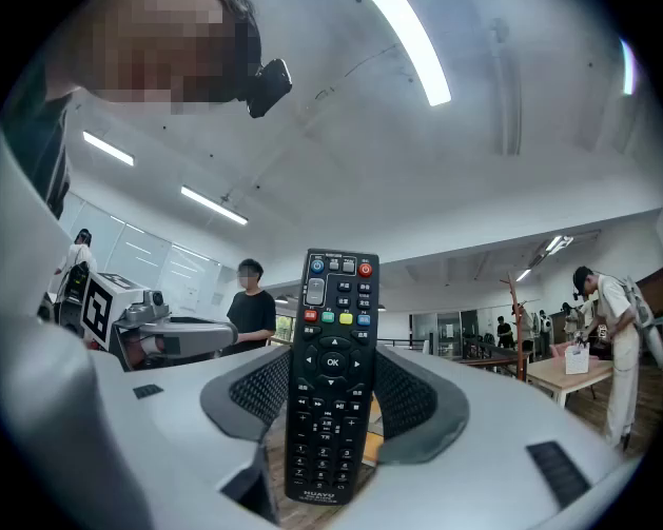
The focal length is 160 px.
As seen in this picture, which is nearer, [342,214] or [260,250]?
[342,214]

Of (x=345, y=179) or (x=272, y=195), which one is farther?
(x=272, y=195)

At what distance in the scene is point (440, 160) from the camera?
79.57 inches

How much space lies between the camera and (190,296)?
8.622ft

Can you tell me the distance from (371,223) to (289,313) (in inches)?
263.73

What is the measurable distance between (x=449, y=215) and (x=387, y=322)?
6.725 m

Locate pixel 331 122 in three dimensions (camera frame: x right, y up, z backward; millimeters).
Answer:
(-6, 2081, -1870)

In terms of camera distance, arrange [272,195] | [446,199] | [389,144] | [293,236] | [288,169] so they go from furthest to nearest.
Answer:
[293,236]
[272,195]
[288,169]
[389,144]
[446,199]

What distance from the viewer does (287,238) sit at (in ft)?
13.260

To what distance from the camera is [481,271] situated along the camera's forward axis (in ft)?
15.082

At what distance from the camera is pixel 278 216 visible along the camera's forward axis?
12.226ft

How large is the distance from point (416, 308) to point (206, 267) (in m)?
7.942

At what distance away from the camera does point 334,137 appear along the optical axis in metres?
2.083

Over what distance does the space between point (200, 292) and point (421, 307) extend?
26.245 feet

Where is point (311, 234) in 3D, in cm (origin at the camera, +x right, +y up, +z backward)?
(-43.8, 66.9, -342.1)

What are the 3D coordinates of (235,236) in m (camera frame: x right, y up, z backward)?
(-2.422, 0.722, -3.641)

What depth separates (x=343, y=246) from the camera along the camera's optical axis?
8.860 feet

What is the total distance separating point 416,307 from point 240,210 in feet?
25.296

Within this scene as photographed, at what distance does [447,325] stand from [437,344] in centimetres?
98.3

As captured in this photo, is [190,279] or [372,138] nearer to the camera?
[372,138]

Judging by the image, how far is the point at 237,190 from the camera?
2.970 m

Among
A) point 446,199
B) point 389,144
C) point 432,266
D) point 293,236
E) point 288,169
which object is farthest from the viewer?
point 432,266

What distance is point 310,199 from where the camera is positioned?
3280 millimetres
